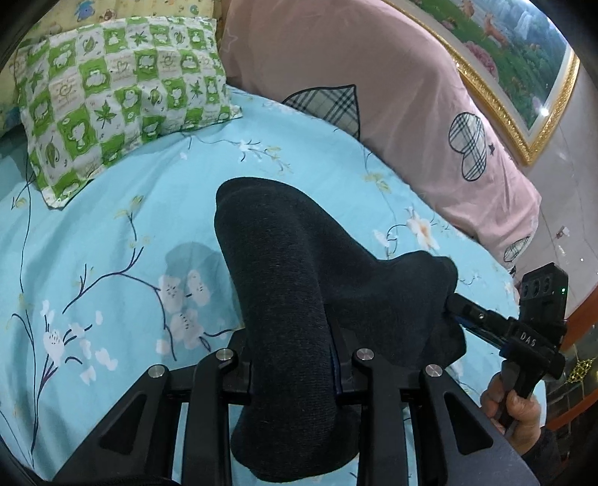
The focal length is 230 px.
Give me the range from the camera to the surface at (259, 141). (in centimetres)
34.1 centimeters

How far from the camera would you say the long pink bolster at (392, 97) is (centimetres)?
36.8 centimeters

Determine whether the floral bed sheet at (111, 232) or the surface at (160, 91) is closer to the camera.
the floral bed sheet at (111, 232)

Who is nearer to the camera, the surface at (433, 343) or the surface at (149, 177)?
the surface at (433, 343)

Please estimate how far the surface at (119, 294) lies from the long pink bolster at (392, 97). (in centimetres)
53.6 centimeters

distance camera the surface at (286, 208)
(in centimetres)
12.5 centimeters

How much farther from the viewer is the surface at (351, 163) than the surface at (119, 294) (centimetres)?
28.6 centimeters

